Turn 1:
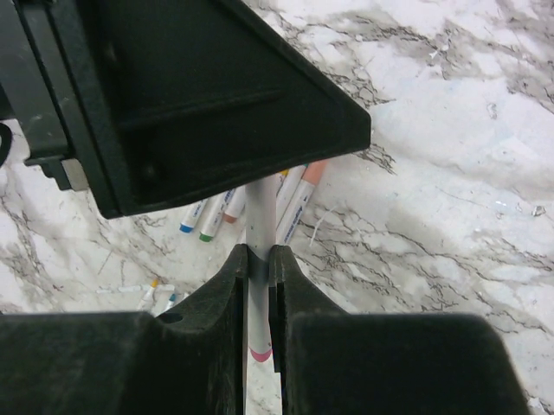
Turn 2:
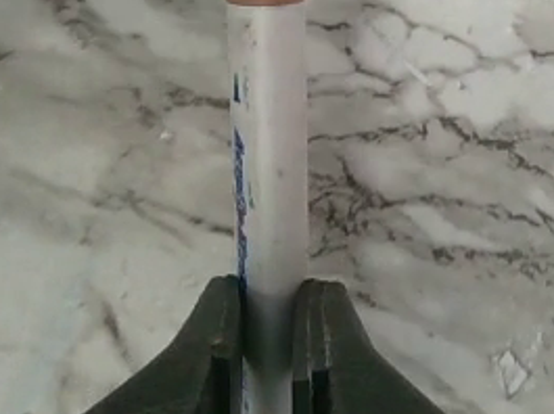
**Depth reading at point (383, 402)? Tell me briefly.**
About 8.9 centimeters from the camera.

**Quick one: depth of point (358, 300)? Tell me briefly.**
Close to 18.0 centimeters.

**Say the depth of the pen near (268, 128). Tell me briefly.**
Estimated at 13.1 centimeters.

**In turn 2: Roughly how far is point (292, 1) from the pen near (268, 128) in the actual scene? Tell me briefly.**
Estimated: 2.0 centimeters.

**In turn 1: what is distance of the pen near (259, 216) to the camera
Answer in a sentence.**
I'd say 13.7 centimeters.

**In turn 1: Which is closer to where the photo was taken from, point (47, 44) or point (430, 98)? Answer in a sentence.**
Point (47, 44) sits closer.

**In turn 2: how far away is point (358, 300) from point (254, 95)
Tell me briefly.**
roughly 6.6 centimeters

